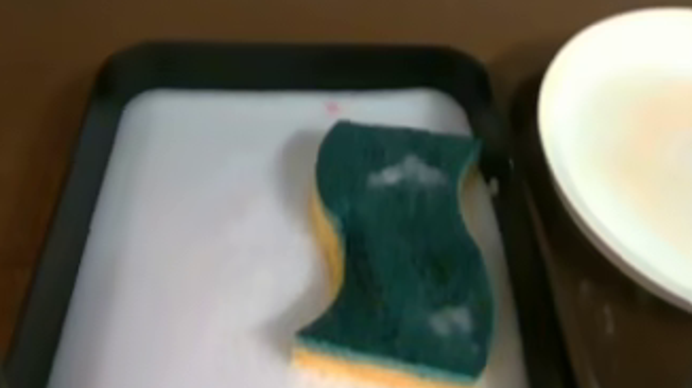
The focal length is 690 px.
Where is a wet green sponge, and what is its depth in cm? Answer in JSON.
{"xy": [404, 327], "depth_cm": 24.4}
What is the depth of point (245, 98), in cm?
35.0
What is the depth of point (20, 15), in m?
0.41
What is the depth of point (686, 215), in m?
0.32
